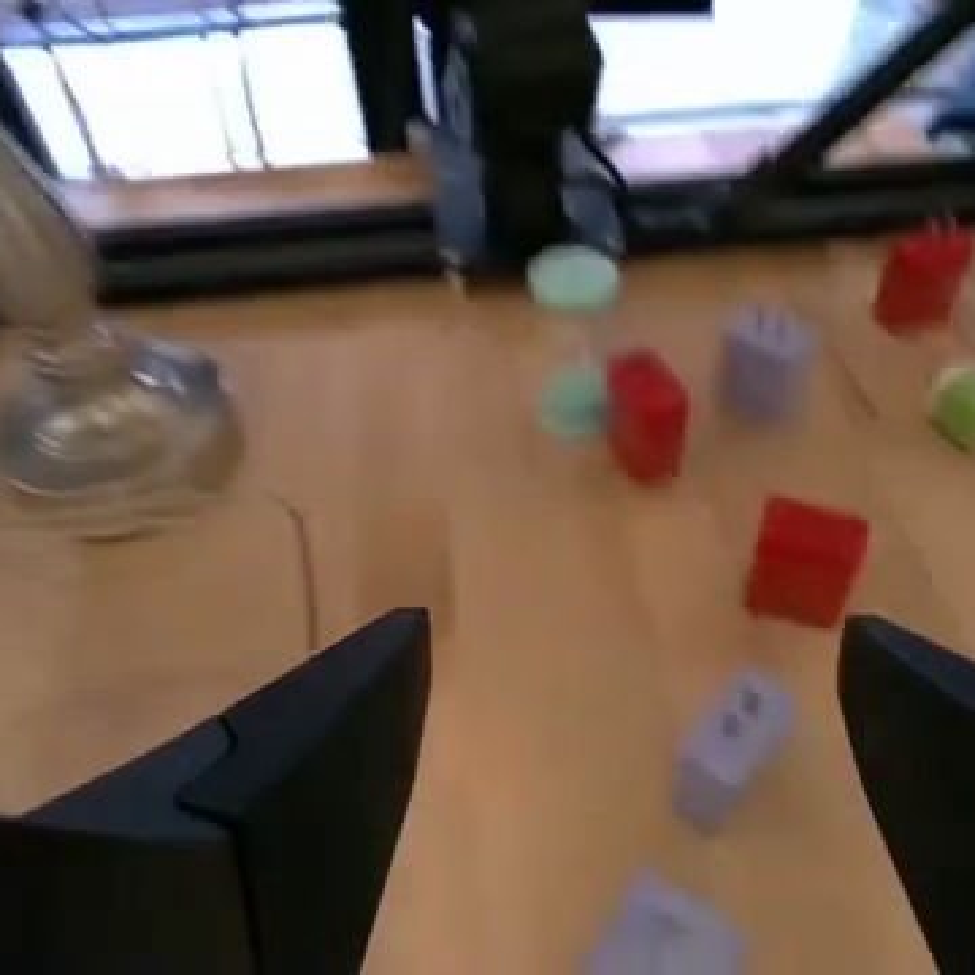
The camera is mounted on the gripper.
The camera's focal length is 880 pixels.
1. Suppose you tipped the photo onto its side so its top edge faced right. Which of the lilac block at [738, 735] or the lilac-blue block at [767, 339] would sit nearer the right edge?
The lilac-blue block
2. In the picture, is moving to the lilac-blue block at [767, 339] from the centre a move away from or towards the left edge?
Away from
3. When the gripper slides sideways to push the lilac block at [738, 735], which side of the gripper leads, left or right, from the camera's view?
Right
4. After giving the photo a quarter turn to the left, is the gripper above or below the lilac-blue block at [767, 339]?
Below
